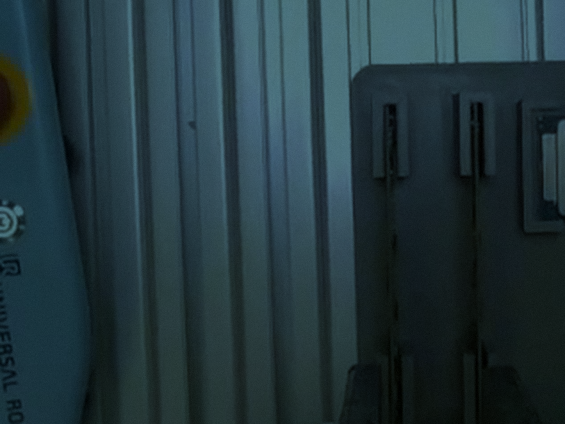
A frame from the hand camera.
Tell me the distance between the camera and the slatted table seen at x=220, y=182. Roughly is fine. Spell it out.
Three hundred twenty-six millimetres.
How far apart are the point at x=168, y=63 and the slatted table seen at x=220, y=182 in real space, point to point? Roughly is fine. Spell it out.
Fifty-nine millimetres.
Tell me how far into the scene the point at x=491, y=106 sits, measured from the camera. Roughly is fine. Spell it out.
Two hundred seventy-eight millimetres.
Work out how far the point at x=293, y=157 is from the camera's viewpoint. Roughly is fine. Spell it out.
Three hundred twenty-one millimetres.
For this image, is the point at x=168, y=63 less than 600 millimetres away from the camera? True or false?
True.
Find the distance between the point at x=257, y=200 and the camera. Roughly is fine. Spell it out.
Three hundred twenty-five millimetres.
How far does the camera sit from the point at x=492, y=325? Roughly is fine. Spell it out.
Three hundred seven millimetres.
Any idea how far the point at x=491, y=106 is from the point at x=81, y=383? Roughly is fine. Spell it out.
Two hundred four millimetres.
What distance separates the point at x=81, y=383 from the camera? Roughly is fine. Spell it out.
Three hundred seven millimetres.
